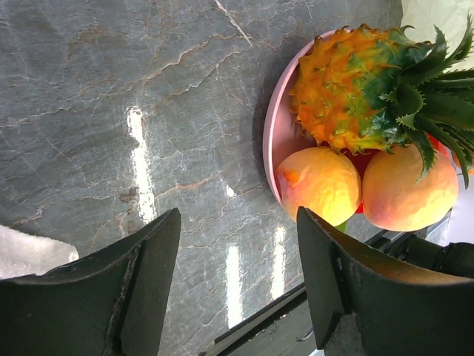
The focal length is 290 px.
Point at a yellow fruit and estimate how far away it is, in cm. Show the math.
Location: (318, 179)
Opposite edges: (281, 196), (359, 178)
Apparent span = sqrt((359 - 281)^2 + (196 - 178)^2) = 80 px
Actual span ≈ 6.9 cm
Distance = focal length * actual span / apparent span = 290 * 6.9 / 80 = 25.0 cm
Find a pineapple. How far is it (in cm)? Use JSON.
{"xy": [375, 89], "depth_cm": 19.4}
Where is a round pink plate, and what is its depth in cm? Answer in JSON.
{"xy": [284, 140], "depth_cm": 28.7}
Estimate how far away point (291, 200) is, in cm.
25.4
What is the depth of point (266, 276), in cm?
33.9
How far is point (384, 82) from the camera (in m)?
0.192
